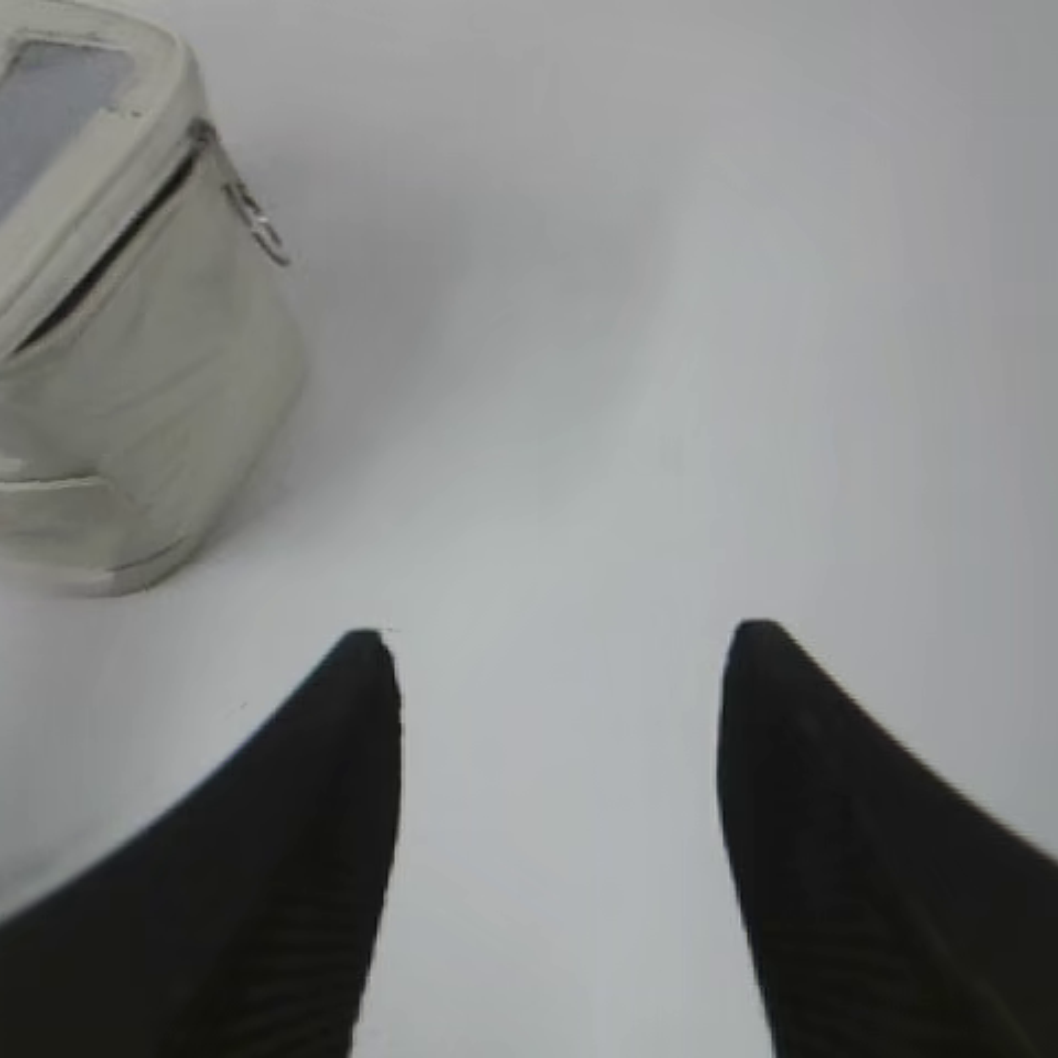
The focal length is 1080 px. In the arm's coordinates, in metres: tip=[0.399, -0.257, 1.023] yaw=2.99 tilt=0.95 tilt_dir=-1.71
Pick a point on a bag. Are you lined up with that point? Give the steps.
Bag: at (104, 419)
Spot straight below the gripper: (573, 976)
Offset right in the image: about -0.130 m
Offset up in the image: about 0.137 m
Image right, in the arm's axes = (cos(yaw), sin(yaw)) = (cos(2.99), sin(2.99)) = (-0.989, 0.151)
Image up, in the arm's axes = (-sin(yaw), cos(yaw)) = (-0.151, -0.989)
Move = offset right * image right + offset up * image up = -0.130 * (-0.989, 0.151) + 0.137 * (-0.151, -0.989) = (0.108, -0.155) m
Goal = tip + move = (0.399, -0.257) + (0.108, -0.155) = (0.507, -0.412) m
Length of the move = sqrt(0.108^2 + (-0.155)^2) = 0.189 m
Lined up (within 0.02 m)? 0.189 >= 0.02, so no
